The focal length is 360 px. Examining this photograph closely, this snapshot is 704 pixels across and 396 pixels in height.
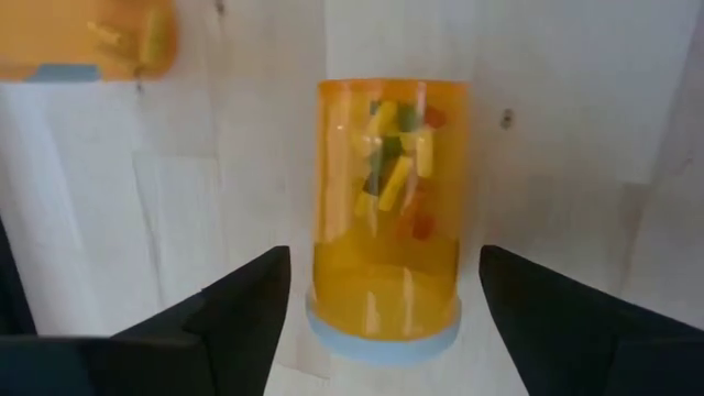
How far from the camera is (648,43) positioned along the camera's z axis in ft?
0.283

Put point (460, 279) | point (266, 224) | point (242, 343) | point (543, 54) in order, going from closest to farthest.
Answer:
point (242, 343) < point (543, 54) < point (460, 279) < point (266, 224)

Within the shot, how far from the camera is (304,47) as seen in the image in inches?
4.57

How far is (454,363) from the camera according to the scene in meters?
0.129

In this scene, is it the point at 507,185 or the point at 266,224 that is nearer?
the point at 507,185

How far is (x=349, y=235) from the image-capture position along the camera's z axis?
0.088 meters

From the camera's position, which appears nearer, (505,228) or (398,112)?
(398,112)

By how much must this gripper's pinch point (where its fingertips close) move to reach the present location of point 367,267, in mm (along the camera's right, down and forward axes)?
(-7, -3, -23)

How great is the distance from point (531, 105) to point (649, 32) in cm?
2.9

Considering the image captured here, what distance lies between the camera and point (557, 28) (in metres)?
0.092

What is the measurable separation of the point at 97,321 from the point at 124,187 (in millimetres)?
93

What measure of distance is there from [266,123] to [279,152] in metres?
0.011

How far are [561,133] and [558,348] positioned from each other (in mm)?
57

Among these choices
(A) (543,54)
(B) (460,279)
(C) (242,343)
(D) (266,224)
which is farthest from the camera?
(D) (266,224)

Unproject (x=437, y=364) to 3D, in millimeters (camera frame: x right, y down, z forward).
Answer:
(31, 61, 132)

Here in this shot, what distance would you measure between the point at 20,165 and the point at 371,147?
0.680ft

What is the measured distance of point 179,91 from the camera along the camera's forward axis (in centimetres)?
13.8

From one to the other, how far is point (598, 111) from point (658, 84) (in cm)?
1.3

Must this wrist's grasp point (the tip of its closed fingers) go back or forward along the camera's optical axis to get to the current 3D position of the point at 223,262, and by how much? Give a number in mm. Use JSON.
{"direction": "forward", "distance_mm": 45}

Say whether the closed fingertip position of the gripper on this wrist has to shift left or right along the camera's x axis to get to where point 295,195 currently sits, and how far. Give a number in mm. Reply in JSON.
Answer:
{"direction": "left", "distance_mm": 32}

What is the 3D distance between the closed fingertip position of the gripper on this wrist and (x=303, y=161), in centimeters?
4.8

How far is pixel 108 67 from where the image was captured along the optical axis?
115 millimetres

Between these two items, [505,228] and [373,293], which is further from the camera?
[505,228]

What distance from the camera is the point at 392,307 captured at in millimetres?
86

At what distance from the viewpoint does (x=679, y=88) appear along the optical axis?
87 millimetres

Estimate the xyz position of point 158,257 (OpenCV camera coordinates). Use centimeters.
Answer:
(-9.3, 2.7, 16.8)

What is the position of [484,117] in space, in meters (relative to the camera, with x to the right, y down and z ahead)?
(0.038, -0.024, 0.103)
